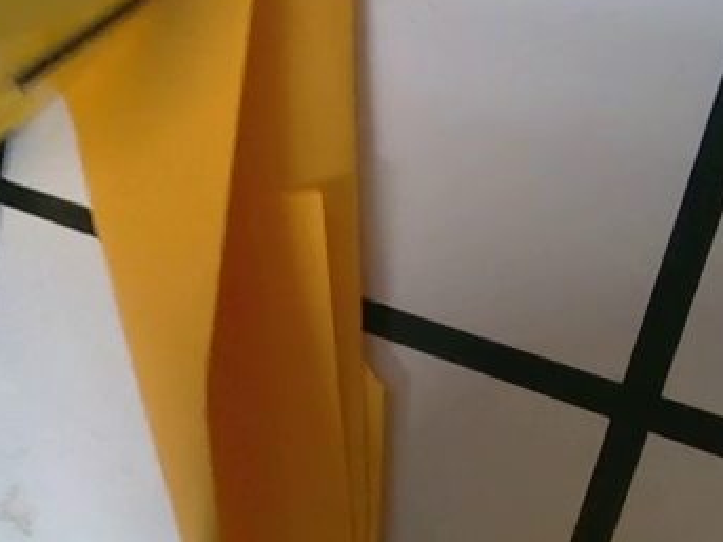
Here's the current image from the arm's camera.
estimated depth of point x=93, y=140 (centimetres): 11.5
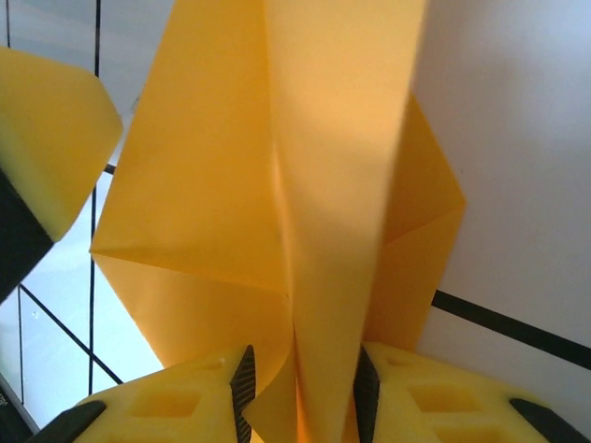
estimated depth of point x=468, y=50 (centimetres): 7.2
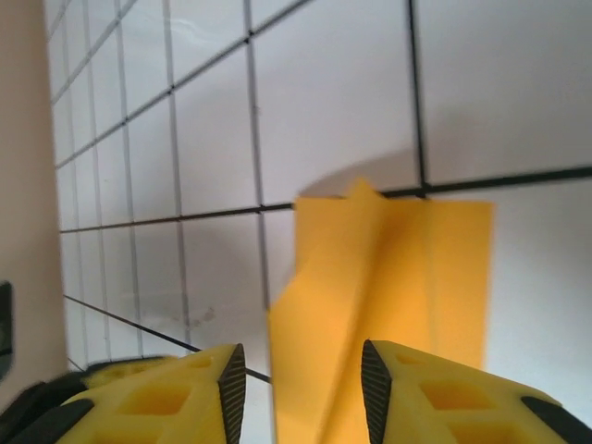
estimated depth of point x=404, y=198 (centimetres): 14.6
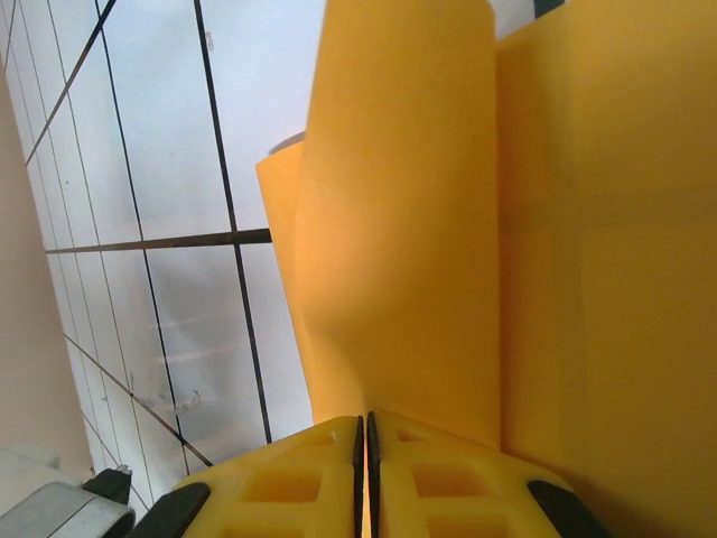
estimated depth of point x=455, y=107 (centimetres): 6.3
